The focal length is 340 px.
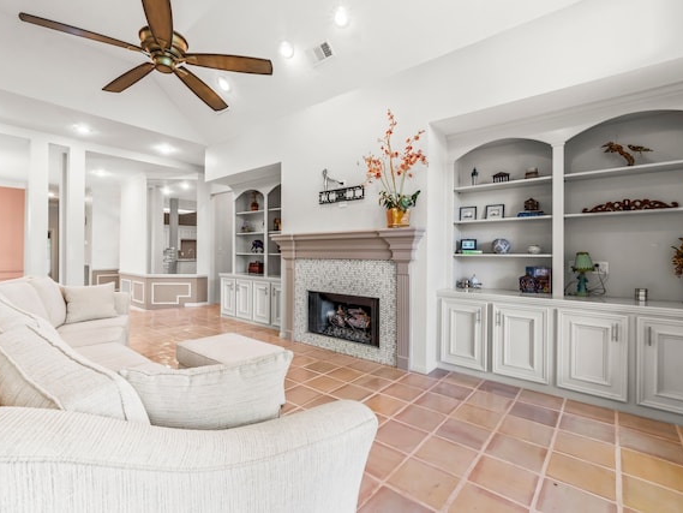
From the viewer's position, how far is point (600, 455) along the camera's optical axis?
7.00 feet

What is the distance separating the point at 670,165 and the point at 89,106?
6.21m

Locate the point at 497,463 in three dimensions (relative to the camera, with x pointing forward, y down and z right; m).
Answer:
(2.03, 1.20, 0.91)

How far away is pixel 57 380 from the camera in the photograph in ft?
2.46

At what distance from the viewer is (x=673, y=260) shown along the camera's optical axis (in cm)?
287

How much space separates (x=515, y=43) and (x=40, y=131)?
6293mm

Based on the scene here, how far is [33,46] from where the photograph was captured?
12.8 feet

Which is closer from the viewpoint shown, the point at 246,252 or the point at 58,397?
the point at 58,397

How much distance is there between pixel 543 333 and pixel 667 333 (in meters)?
0.78

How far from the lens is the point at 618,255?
10.4ft

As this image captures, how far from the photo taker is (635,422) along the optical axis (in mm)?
2578

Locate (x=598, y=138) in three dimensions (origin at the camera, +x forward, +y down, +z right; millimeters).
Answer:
(3274, -1097, 2388)

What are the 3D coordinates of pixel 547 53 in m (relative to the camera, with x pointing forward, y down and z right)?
(2.75, -1.59, 1.62)

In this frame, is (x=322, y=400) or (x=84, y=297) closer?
(x=322, y=400)

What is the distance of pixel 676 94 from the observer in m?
2.68

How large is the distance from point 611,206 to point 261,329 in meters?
4.53

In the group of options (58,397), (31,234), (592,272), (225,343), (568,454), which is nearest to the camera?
(58,397)

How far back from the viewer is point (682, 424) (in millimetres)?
2535

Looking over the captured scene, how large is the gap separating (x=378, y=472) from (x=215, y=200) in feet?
22.2

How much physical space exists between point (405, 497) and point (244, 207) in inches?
221

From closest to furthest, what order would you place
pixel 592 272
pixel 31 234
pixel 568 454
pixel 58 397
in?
pixel 58 397, pixel 568 454, pixel 592 272, pixel 31 234

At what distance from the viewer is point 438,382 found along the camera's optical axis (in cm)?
324

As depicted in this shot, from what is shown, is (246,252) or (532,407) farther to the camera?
(246,252)
